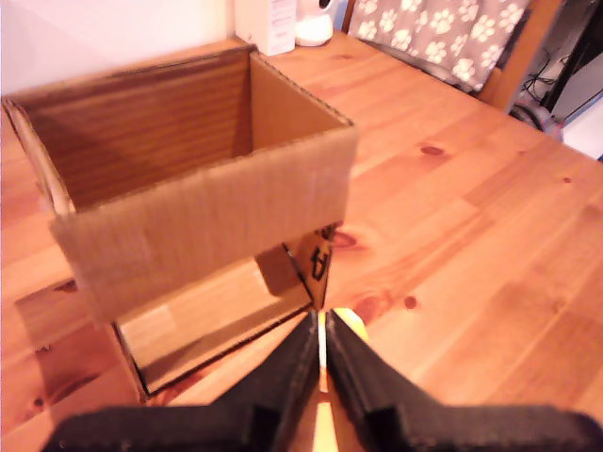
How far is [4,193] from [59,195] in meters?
0.296

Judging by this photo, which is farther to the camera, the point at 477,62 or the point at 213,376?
the point at 477,62

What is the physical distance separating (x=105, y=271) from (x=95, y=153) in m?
0.112

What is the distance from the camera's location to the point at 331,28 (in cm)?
68.6

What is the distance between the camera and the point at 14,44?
1.646ft

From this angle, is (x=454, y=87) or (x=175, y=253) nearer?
(x=175, y=253)

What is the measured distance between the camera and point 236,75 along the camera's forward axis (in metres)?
0.284

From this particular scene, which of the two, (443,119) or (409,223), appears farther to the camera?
(443,119)

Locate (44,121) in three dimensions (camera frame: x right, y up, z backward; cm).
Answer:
(-14.6, 6.1, -24.0)

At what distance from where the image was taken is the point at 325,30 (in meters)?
0.674

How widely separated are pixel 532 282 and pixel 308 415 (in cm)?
34.8

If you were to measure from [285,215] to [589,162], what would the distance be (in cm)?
45.3

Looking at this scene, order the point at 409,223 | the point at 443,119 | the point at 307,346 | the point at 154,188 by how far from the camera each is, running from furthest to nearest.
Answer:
the point at 443,119, the point at 409,223, the point at 154,188, the point at 307,346

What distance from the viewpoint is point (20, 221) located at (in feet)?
1.271

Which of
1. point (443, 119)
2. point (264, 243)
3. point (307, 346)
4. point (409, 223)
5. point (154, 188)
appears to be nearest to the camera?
point (307, 346)

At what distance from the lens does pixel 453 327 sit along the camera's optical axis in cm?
34.1

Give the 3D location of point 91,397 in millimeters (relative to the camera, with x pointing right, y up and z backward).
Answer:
(-141, -112, -283)

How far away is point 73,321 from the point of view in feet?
1.055

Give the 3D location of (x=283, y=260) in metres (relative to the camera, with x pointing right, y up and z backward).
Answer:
(-0.017, -0.024, -0.335)

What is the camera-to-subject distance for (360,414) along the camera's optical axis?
0.075 m

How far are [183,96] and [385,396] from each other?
24.7cm

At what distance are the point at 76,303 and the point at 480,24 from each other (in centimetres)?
59.4

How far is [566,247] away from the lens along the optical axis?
16.20 inches
